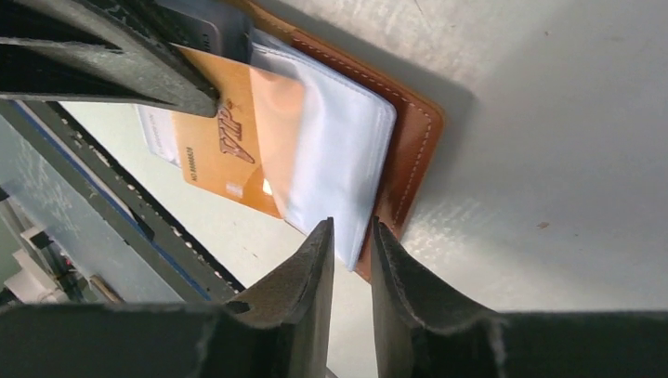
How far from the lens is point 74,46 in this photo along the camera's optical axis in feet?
0.424

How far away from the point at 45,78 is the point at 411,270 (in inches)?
5.46

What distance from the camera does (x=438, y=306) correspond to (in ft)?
0.243

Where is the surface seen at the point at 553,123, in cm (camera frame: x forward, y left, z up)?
(10.1, -5.7, 1.7)

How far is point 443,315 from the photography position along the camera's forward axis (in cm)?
6.8

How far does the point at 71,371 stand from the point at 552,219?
0.395ft

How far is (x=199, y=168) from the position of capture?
190 mm

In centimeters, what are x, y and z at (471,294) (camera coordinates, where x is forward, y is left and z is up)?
(15.6, -5.4, -4.2)

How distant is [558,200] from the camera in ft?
0.365

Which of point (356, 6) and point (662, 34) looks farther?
point (356, 6)

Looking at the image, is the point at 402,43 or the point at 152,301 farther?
the point at 152,301

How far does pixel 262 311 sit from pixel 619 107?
0.298ft

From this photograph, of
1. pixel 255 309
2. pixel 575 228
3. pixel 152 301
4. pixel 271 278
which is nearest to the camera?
pixel 255 309

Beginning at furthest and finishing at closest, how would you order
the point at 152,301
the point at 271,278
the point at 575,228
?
the point at 152,301
the point at 575,228
the point at 271,278

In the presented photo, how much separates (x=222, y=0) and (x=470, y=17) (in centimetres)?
9.3

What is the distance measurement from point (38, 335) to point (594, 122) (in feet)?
0.362

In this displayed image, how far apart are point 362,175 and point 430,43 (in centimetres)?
5.1

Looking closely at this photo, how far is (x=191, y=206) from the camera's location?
0.280 m

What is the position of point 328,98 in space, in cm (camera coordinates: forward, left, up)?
(13.1, 0.2, 3.0)

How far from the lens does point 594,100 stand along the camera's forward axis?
0.300 ft

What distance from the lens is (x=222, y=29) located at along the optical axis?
0.144 m

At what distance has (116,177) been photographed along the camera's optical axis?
0.338 meters

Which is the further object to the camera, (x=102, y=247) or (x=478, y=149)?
(x=102, y=247)
